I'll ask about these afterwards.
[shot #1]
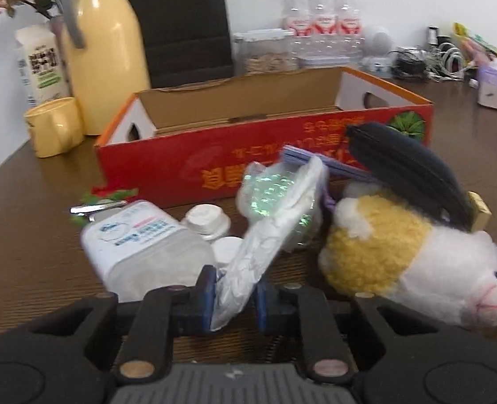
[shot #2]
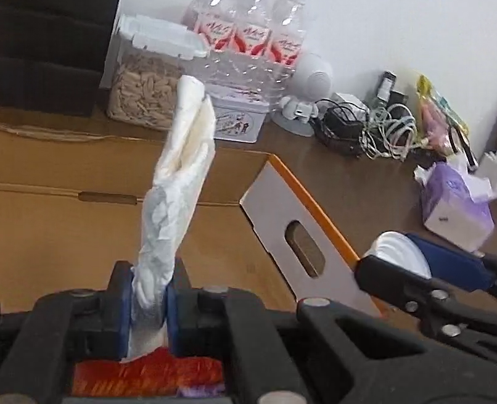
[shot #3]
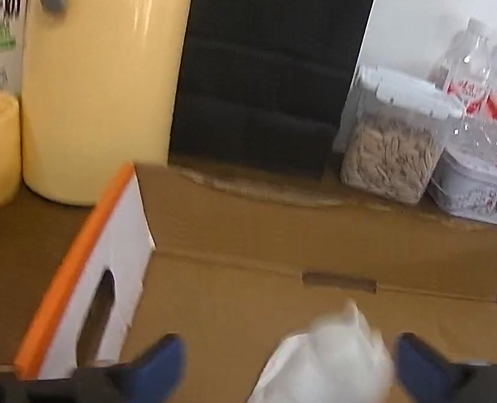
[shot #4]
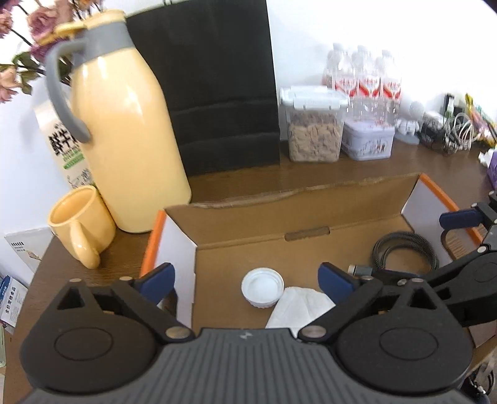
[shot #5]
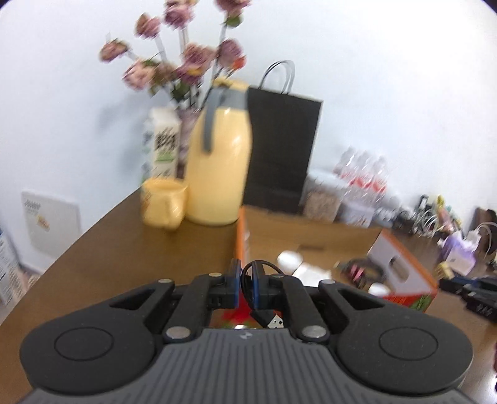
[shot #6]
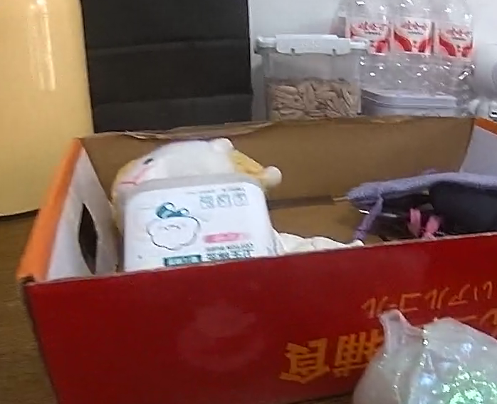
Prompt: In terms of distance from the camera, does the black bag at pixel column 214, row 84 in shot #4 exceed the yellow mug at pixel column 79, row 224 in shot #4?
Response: Yes

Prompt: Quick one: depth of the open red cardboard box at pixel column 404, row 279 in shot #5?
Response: 13.9 inches

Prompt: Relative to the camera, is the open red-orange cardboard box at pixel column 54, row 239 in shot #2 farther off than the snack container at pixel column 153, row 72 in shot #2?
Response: No

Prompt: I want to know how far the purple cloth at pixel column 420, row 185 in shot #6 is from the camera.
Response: 12.7 inches

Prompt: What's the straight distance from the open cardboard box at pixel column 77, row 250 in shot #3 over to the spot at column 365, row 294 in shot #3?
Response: 8.4 inches

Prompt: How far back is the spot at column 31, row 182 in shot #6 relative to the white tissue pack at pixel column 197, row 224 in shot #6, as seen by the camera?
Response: 8.0 inches

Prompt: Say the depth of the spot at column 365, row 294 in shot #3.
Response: 12.7 inches

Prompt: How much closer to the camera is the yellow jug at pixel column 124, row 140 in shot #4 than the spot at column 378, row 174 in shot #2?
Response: 20.7 inches

